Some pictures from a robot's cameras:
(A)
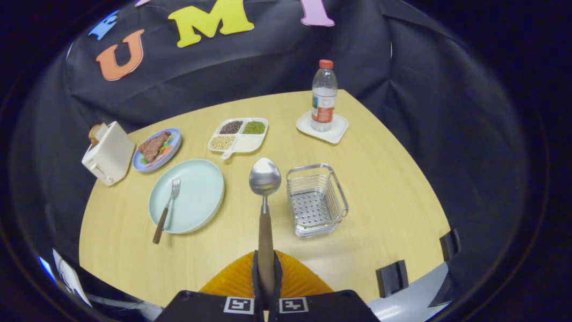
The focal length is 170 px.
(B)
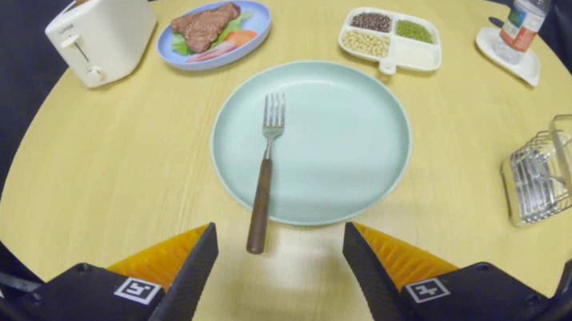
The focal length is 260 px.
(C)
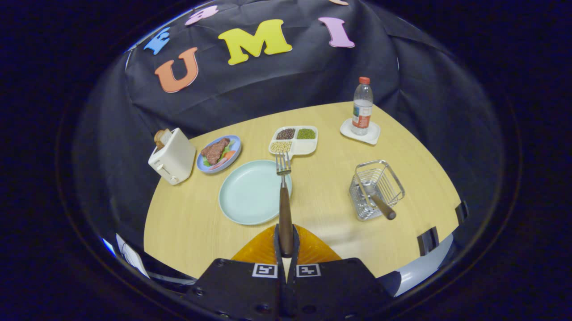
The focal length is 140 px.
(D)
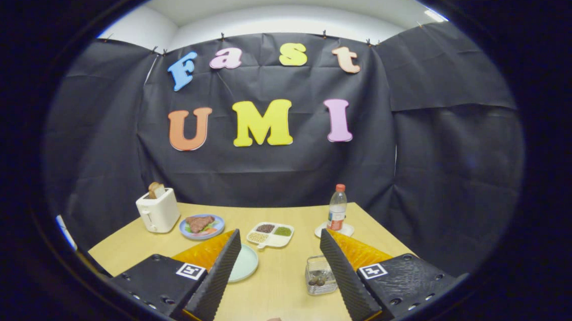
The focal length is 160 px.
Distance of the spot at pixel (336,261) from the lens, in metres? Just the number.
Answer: 0.09
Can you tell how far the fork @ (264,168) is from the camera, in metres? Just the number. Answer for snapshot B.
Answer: 0.23
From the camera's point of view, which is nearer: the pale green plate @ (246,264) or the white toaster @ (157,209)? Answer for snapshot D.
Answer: pale green plate
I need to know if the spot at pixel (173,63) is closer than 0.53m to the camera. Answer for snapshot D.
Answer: No.
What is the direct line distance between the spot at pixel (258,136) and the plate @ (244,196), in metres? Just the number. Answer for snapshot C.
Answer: 0.32
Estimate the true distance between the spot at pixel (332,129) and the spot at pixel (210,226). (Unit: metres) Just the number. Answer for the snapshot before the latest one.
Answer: 0.55
